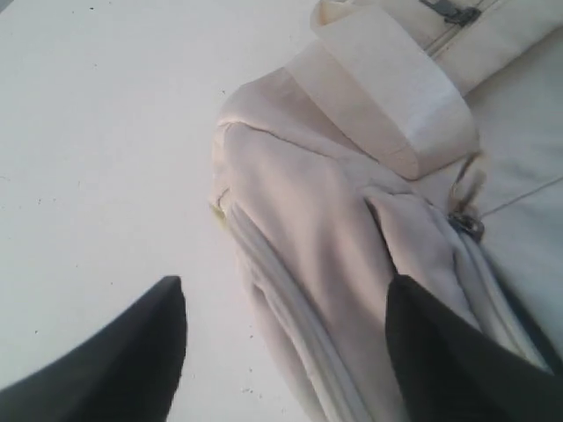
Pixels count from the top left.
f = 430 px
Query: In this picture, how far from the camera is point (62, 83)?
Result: 40.9 centimetres
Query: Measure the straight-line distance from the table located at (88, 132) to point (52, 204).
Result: 7.3 centimetres
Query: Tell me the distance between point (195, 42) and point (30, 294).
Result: 26.7 centimetres
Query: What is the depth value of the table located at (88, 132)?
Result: 39.2 centimetres
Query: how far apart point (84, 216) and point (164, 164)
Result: 9.0 centimetres
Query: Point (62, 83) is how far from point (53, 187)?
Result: 9.8 centimetres
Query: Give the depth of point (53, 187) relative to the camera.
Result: 39.7 centimetres
